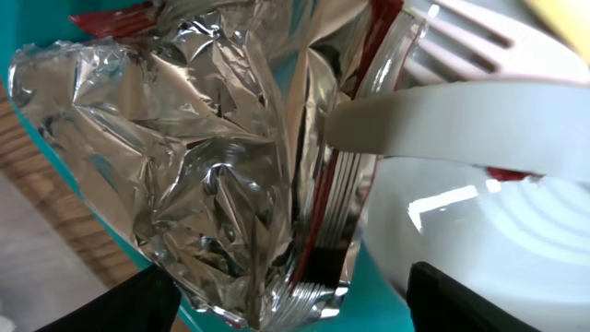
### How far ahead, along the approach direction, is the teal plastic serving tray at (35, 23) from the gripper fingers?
That'd be 0.032 metres.

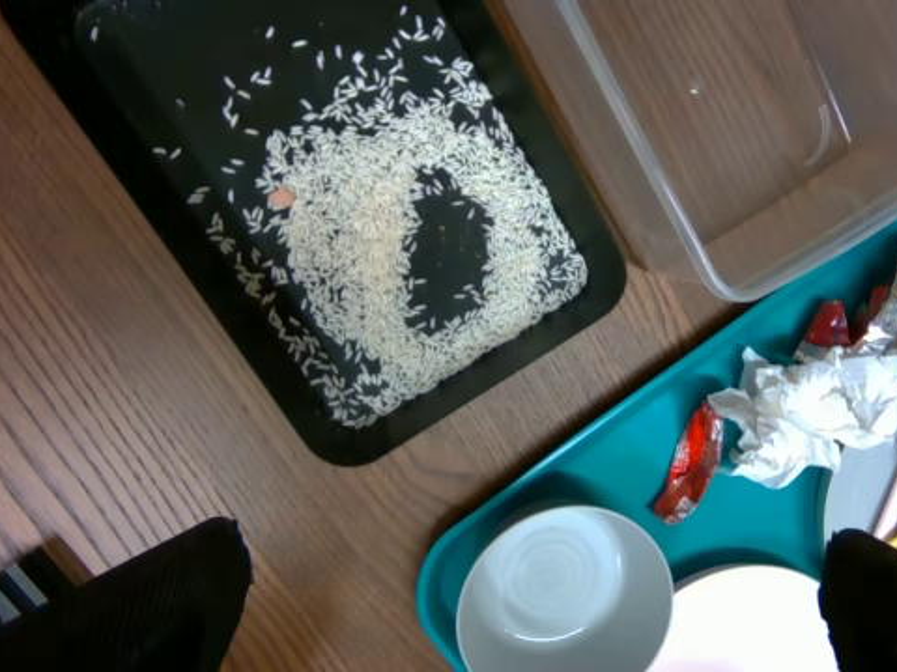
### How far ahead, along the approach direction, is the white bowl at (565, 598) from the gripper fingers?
That'd be 0.193 metres.

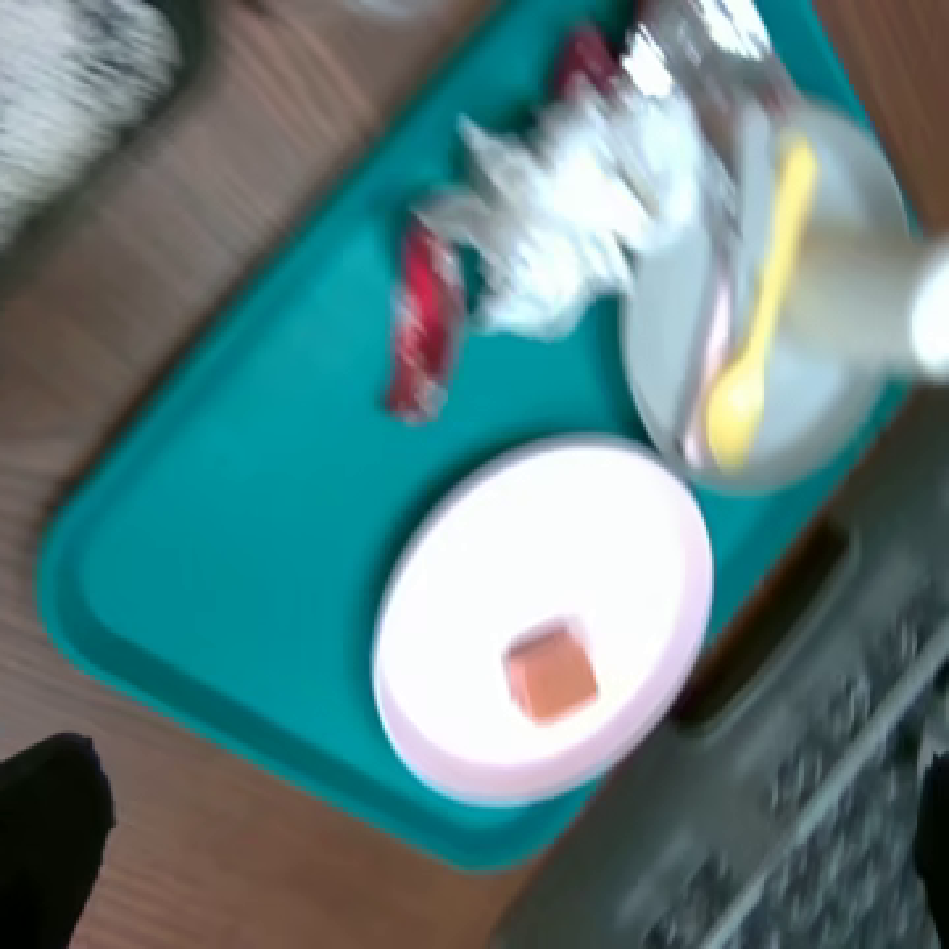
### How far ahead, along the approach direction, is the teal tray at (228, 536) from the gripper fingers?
That'd be 0.226 metres.

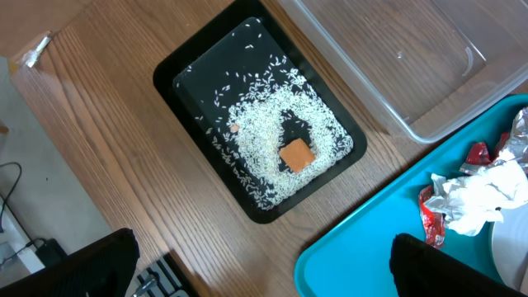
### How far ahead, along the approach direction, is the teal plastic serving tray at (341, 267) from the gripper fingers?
That'd be 0.197 metres.

